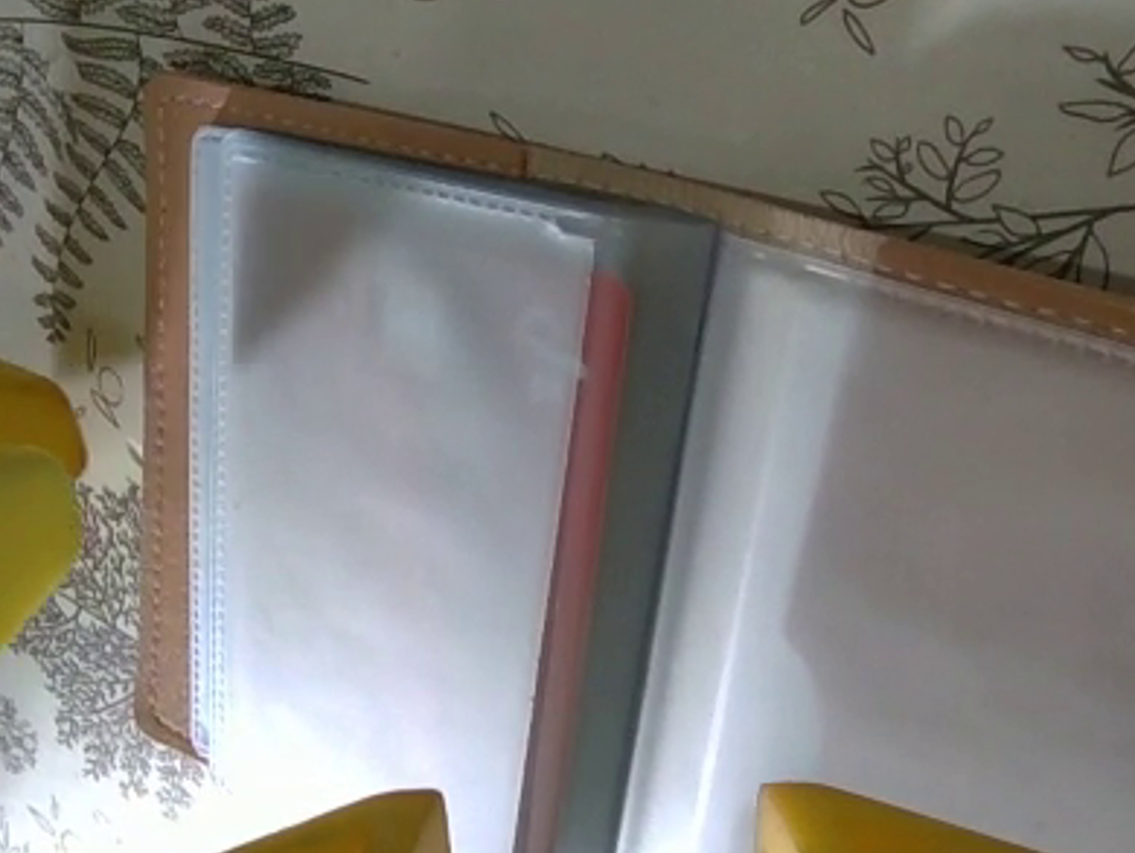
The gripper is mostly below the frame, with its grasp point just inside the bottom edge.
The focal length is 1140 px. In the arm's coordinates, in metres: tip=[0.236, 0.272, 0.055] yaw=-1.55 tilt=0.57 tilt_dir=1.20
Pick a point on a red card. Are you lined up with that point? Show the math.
Red card: pixel (589, 557)
Spot straight below the gripper: (755, 685)
Offset right in the picture ≈ -0.019 m
Offset up in the picture ≈ 0.011 m
Picture right, in the arm's axes = (cos(yaw), sin(yaw)) = (cos(-1.55), sin(-1.55)) = (0.021, -1.000)
Picture up, in the arm's axes = (-sin(yaw), cos(yaw)) = (1.000, 0.021)
Move = offset right × picture right + offset up × picture up = -0.019 × (0.021, -1.000) + 0.011 × (1.000, 0.021) = (0.011, 0.019) m
New position = tip + move = (0.236, 0.272) + (0.011, 0.019) = (0.247, 0.291) m
Length of the move = √(0.011² + 0.019²) = 0.022 m
Lined up (within 0.02 m)? 0.022 ≥ 0.02, so no
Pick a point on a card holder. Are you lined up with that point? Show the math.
Card holder: pixel (1020, 589)
Spot straight below the gripper: (755, 685)
Offset right in the picture ≈ 0.025 m
Offset up in the picture ≈ 0.015 m
Picture right, in the arm's axes = (cos(yaw), sin(yaw)) = (cos(-1.55), sin(-1.55)) = (0.021, -1.000)
Picture up, in the arm's axes = (-sin(yaw), cos(yaw)) = (1.000, 0.021)
Move = offset right × picture right + offset up × picture up = 0.025 × (0.021, -1.000) + 0.015 × (1.000, 0.021) = (0.016, -0.025) m
New position = tip + move = (0.236, 0.272) + (0.016, -0.025) = (0.252, 0.247) m
Length of the move = √(0.016² + (-0.025)²) = 0.030 m
Lined up (within 0.02 m)? 0.030 ≥ 0.02, so no
